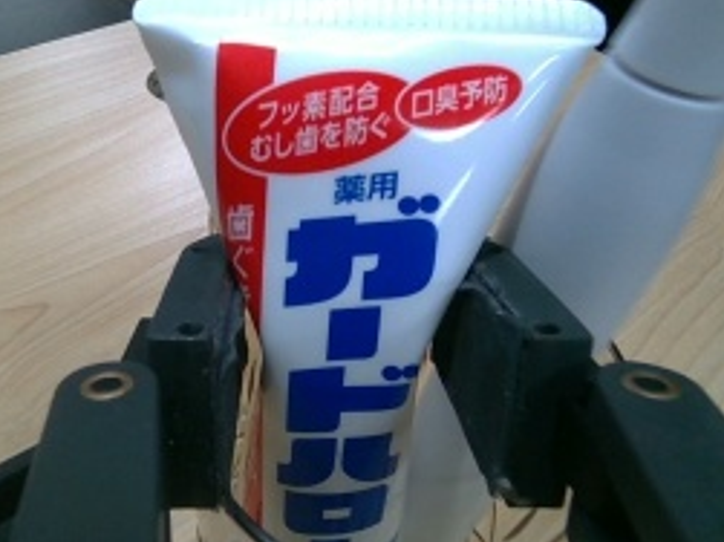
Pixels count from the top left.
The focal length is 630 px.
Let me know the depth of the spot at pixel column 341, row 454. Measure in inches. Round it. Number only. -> 4
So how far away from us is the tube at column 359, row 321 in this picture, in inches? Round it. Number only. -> 3
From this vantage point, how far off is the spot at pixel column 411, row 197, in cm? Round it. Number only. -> 8
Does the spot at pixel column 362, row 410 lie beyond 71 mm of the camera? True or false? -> True
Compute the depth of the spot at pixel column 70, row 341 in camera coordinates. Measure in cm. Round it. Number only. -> 21
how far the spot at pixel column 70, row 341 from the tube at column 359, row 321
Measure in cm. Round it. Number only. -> 16
